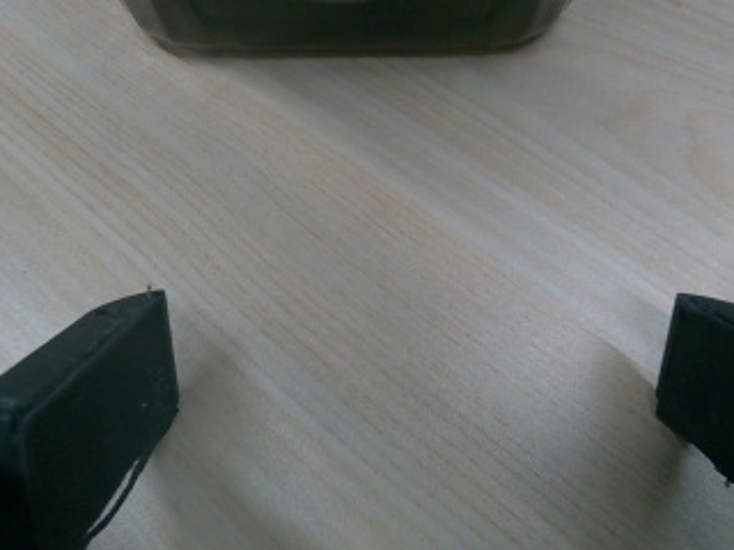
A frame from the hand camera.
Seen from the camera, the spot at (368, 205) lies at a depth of 11.8 centimetres.
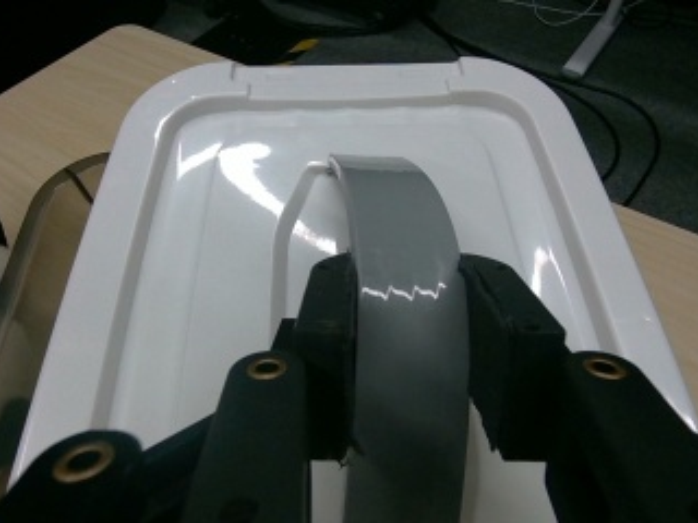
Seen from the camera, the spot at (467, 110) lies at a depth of 19.1 centimetres.
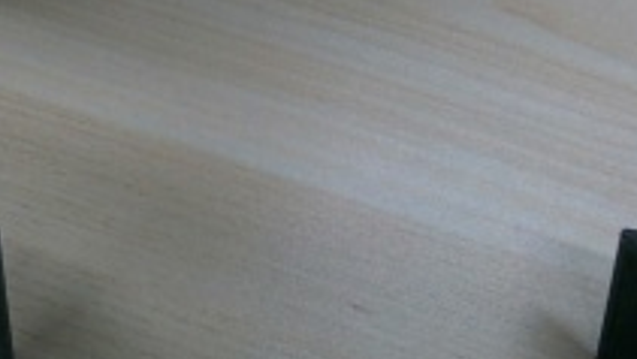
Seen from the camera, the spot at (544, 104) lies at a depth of 12.8 centimetres.
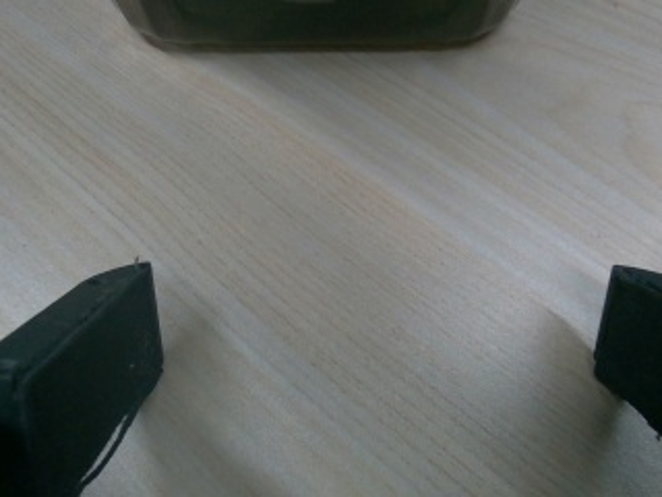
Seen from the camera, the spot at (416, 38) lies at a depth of 13.5 centimetres.
